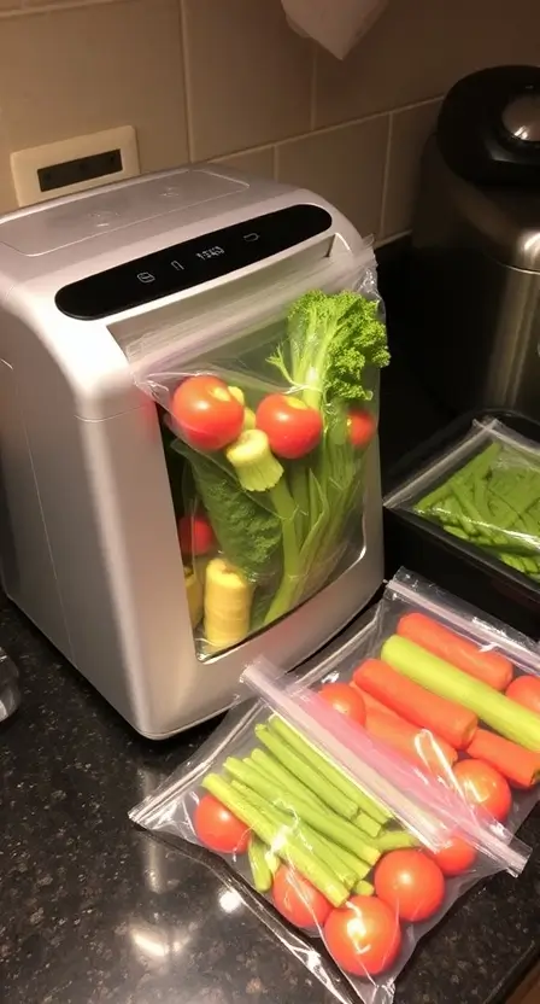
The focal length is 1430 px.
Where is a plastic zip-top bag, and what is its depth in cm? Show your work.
Pixel: (268, 437)
Edge pixels: (235, 643), (297, 270)
Size in pixels = sqrt((297 - 235)^2 + (643 - 270)^2) = 378 px
Real size: about 24.7 cm
Depth = focal length * real size / size in pixels = 1430 * 24.7 / 378 = 93.4 cm
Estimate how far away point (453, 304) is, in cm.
127.5
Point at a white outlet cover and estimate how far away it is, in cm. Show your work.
Pixel: (72, 152)
Edge pixels: (13, 179), (136, 144)
Size in pixels = sqrt((136 - 13)^2 + (179 - 144)^2) = 128 px
Real size: about 9.8 cm
Depth = focal length * real size / size in pixels = 1430 * 9.8 / 128 = 109.5 cm
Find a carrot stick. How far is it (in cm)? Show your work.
Pixel: (416, 702)
Edge pixels: (357, 669), (471, 735)
Size in pixels = sqrt((471 - 357)^2 + (735 - 669)^2) = 132 px
Real size: about 9.3 cm
Depth = focal length * real size / size in pixels = 1430 * 9.3 / 132 = 100.8 cm
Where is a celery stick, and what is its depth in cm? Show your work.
Pixel: (304, 811)
Edge pixels: (224, 763), (379, 857)
Size in pixels = sqrt((379 - 224)^2 + (857 - 763)^2) = 181 px
Real size: about 11.7 cm
Depth = focal length * real size / size in pixels = 1430 * 11.7 / 181 = 92.4 cm
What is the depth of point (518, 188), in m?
1.20
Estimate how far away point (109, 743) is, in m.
1.04
